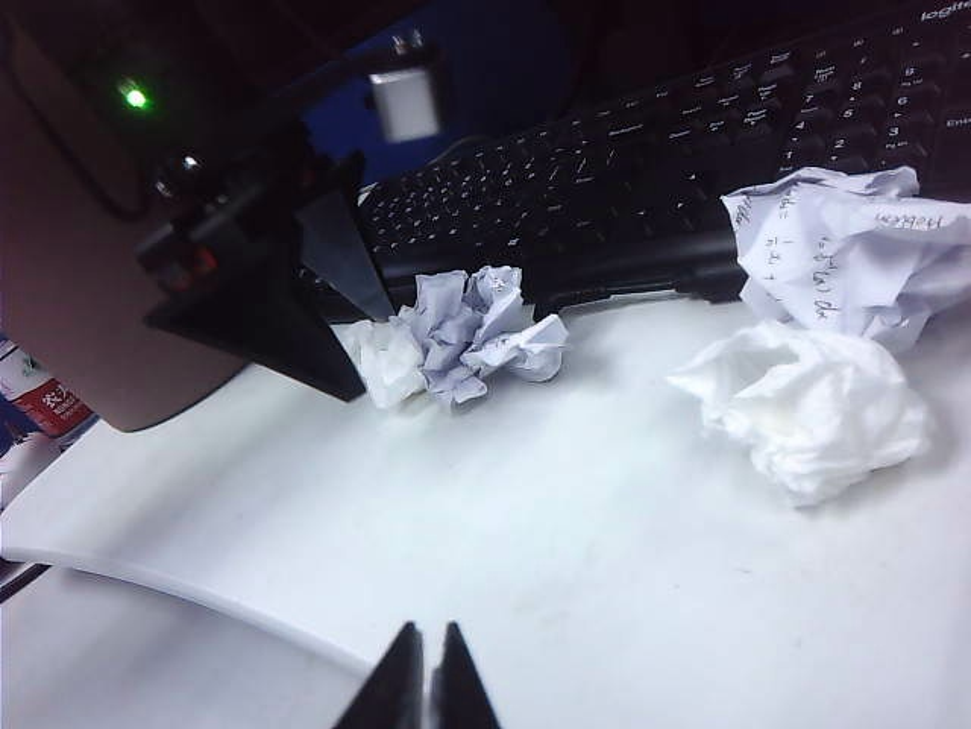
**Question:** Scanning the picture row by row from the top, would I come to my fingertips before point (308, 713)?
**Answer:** Yes.

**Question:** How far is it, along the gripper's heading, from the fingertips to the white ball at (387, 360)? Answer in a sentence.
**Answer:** The white ball at (387, 360) lies ahead of the gripper tips, along the gripper axis, by 20.1 centimetres.

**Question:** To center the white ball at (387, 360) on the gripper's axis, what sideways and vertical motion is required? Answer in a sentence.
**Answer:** The in-plane displacement from the gripper axis to the white ball at (387, 360) amounts to 4.3 centimetres left and 8.0 centimetres down.

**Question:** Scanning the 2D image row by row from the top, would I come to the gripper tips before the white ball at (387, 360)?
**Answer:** No.

